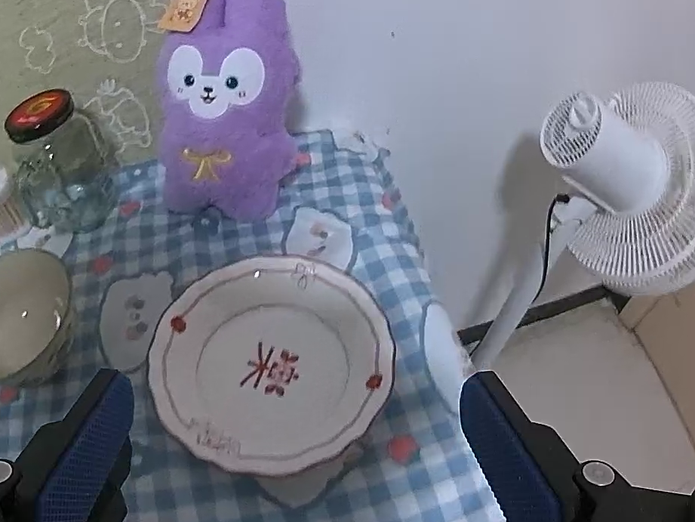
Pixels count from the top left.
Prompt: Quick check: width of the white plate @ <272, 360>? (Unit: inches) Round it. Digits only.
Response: 7

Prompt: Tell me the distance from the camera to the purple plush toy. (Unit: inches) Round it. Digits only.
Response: 15

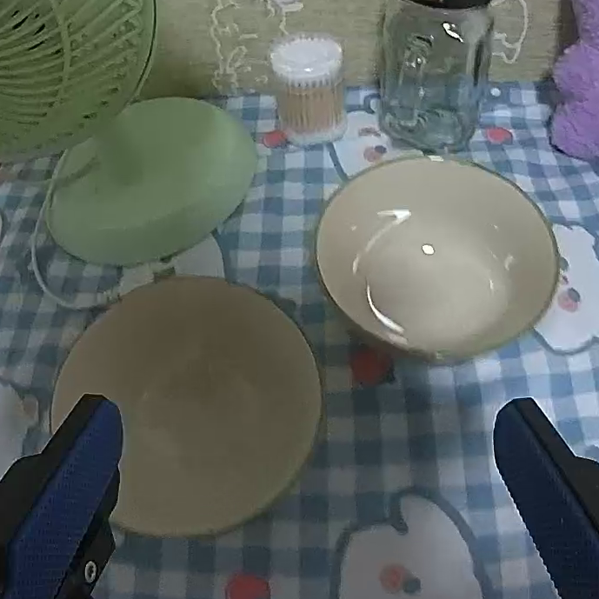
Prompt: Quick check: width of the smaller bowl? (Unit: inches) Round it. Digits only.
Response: 5

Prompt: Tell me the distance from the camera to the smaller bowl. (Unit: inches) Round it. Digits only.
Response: 12

